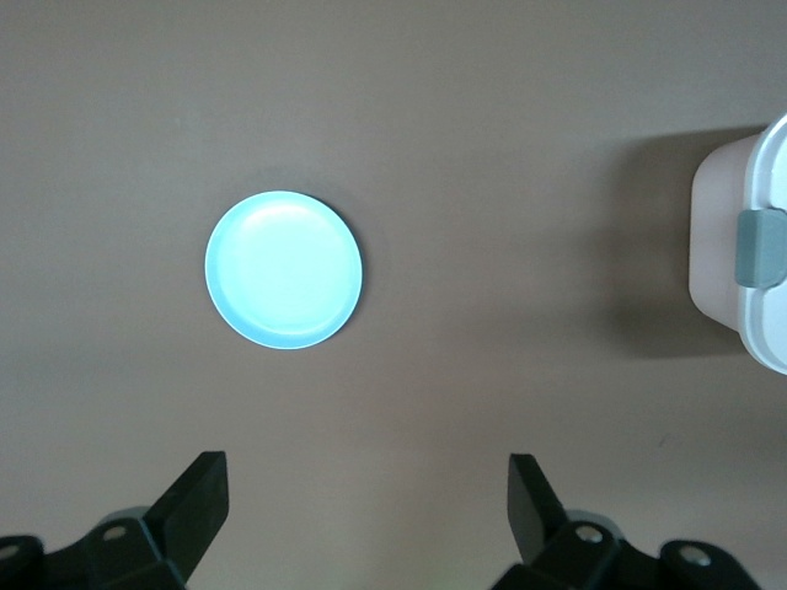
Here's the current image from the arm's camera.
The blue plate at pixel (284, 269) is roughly 19 cm across.
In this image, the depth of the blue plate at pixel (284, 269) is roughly 56 cm.
